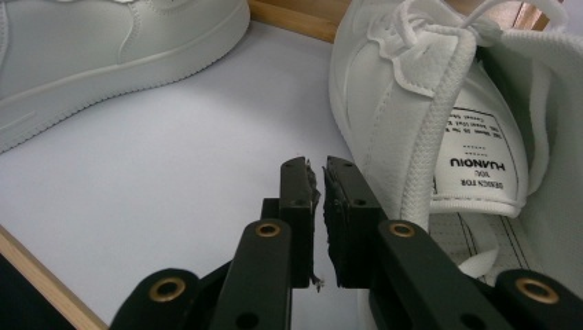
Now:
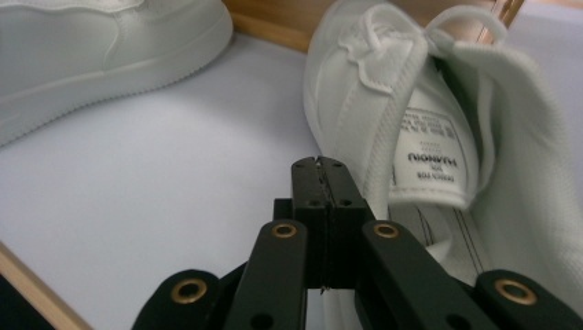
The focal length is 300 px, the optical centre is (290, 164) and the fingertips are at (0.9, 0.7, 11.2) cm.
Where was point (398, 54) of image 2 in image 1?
[440, 52]
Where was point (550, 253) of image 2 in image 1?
out of view
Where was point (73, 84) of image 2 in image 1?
[87, 79]
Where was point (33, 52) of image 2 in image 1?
[46, 46]
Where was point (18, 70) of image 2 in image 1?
[31, 65]
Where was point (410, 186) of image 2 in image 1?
[453, 194]
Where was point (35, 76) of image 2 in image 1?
[48, 71]
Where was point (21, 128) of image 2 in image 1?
[37, 126]
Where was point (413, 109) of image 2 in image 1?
[454, 108]
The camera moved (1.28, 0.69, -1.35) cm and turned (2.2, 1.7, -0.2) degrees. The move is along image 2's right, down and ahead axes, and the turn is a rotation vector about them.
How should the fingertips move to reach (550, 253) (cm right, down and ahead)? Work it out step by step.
Same point in image 1: out of view, so can't triangulate
Depth ≈ 10.5 cm
Right of the camera = (x - centre x) * depth / focal length = (550 - 290) * 10.5 / 300 = 9.1 cm
Down from the camera = (y - centre y) * depth / focal length = (253 - 164) * 10.5 / 300 = 3.1 cm
Offset = (right, down, depth) - fingertips = (9.1, 3.1, 10.5) - (0.9, 0.7, 11.2) = (8.2, 2.4, -0.7) cm
Would closing now pinch that exact spot? no
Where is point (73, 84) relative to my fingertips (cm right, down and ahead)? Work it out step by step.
Same point in image 1: (87, 79)
Lens distortion: small
Without the rotation = (87, 79) rotated by (-2.2, -1.7, 0.2) degrees = (76, 89)
Shift in y = 89 - 84 = 5 px, too small to triangulate
Depth ≈ 23.6 cm
Right of the camera ≈ -17.3 cm
Down from the camera ≈ -6.4 cm
Offset = (right, down, depth) - fingertips = (-17.3, -6.4, 23.6) - (0.9, 0.7, 11.2) = (-18.2, -7.1, 12.4) cm
Would closing now pinch that exact spot? no
